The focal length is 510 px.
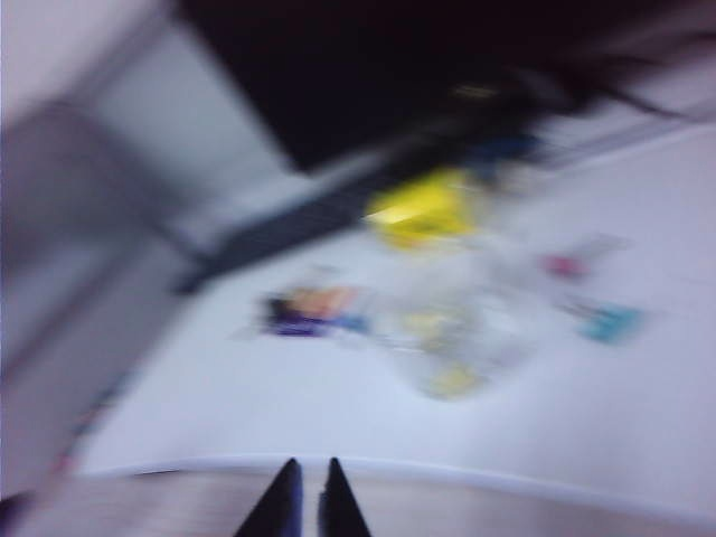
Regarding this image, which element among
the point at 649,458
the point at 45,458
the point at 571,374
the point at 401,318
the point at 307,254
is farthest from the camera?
the point at 45,458

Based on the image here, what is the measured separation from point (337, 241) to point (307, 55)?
218 millimetres

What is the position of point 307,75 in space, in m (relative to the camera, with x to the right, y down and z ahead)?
(-0.063, -0.210, 0.559)

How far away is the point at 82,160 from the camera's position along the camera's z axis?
918 mm

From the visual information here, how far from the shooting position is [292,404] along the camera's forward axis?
44.0 centimetres

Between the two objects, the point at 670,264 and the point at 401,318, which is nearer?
the point at 670,264

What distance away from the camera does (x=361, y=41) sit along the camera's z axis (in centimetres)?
51.0

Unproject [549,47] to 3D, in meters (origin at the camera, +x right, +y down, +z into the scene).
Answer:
(0.166, -0.196, 0.457)

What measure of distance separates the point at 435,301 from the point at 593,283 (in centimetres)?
12.9

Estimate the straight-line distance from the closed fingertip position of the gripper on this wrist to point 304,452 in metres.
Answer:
0.311

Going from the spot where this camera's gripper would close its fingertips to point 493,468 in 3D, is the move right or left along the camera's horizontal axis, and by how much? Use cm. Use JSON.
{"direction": "right", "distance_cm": 8.1}

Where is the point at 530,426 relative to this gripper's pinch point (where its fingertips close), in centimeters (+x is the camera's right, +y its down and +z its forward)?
(10.4, 5.4, 19.6)

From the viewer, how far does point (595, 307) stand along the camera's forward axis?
32.8cm

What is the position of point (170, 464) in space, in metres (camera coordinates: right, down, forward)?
(-0.186, 0.190, 0.491)

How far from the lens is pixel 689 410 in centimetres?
24.8

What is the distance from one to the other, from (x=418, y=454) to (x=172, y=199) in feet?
2.602

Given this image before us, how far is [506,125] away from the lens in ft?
1.788

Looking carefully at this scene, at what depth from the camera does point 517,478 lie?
0.898 ft

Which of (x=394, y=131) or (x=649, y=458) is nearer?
(x=649, y=458)

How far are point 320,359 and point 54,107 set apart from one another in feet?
2.329

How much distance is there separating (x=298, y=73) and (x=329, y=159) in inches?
4.45

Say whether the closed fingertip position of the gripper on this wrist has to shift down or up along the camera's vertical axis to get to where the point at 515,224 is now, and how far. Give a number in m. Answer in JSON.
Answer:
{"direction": "up", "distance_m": 0.075}

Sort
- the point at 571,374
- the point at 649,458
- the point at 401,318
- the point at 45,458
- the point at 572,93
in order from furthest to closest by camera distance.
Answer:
1. the point at 45,458
2. the point at 572,93
3. the point at 401,318
4. the point at 571,374
5. the point at 649,458

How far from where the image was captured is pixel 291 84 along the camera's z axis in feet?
1.884

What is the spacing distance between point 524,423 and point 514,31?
1.128 feet

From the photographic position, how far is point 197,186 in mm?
913

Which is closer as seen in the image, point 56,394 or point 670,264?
point 670,264
